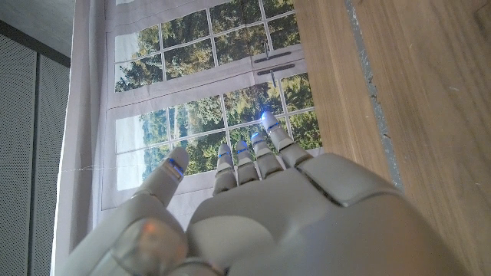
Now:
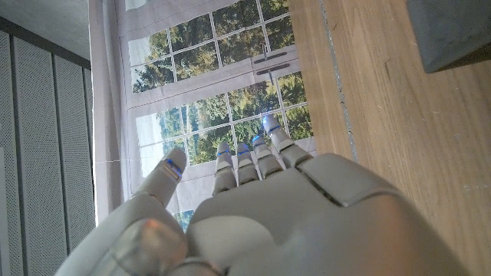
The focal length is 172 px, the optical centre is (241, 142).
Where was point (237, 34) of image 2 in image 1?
[236, 31]
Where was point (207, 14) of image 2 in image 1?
[204, 10]
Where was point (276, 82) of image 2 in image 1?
[279, 84]
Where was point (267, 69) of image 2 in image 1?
[269, 69]
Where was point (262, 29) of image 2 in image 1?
[264, 27]
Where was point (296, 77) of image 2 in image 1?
[302, 78]
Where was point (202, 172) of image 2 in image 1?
[188, 186]
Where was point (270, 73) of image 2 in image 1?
[272, 73]
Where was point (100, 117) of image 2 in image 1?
[73, 118]
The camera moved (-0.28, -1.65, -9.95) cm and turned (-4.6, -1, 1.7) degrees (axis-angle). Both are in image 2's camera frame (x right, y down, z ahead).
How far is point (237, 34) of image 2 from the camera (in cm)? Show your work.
Match in image 1: (236, 31)
Lens distortion: small, but non-square pixels can throw off triangulation
Depth by eye ≈ 68.3 cm
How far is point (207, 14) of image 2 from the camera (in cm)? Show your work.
Match in image 1: (204, 10)
Lens distortion: small, but non-square pixels can throw off triangulation
Depth by eye ≈ 71.2 cm
